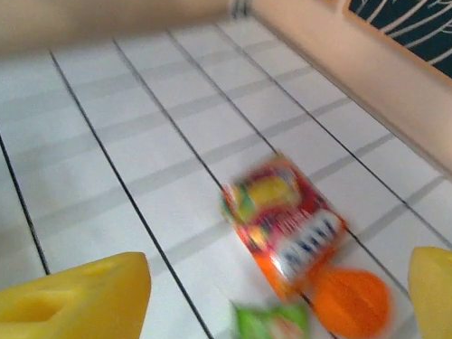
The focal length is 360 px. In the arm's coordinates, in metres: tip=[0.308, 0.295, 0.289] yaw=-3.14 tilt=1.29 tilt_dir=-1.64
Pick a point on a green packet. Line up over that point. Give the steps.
Green packet: at (269, 327)
Where the gripper would land: below the image
Error right in the image ≈ 0.054 m
Error up in the image ≈ 0.076 m
Image right, in the arm's axes = (cos(yaw), sin(yaw)) = (cos(-3.14), sin(-3.14)) = (-1.000, -0.002)
Image up, in the arm's axes = (-sin(yaw), cos(yaw)) = (0.002, -1.000)
Move = error right × image right + error up × image up = 0.054 × (-1.000, -0.002) + 0.076 × (0.002, -1.000) = (-0.054, -0.076) m
Goal = tip + move = (0.308, 0.295) + (-0.054, -0.076) = (0.254, 0.219) m
Distance to move = √((-0.054)² + (-0.076)²) = 0.093 m
Already lined up (within 0.02 m)? 0.093 ≥ 0.02, so no
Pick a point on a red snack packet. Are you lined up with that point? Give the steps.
Red snack packet: at (283, 224)
Where the gripper would land: below the image
Error right in the image ≈ 0.062 m
Error up in the image ≈ 0.168 m
Image right, in the arm's axes = (cos(yaw), sin(yaw)) = (cos(-3.14), sin(-3.14)) = (-1.000, -0.002)
Image up, in the arm's axes = (-sin(yaw), cos(yaw)) = (0.002, -1.000)
Move = error right × image right + error up × image up = 0.062 × (-1.000, -0.002) + 0.168 × (0.002, -1.000) = (-0.062, -0.168) m
Goal = tip + move = (0.308, 0.295) + (-0.062, -0.168) = (0.246, 0.127) m
Distance to move = √((-0.062)² + (-0.168)²) = 0.179 m
Lined up (within 0.02 m)? 0.179 ≥ 0.02, so no
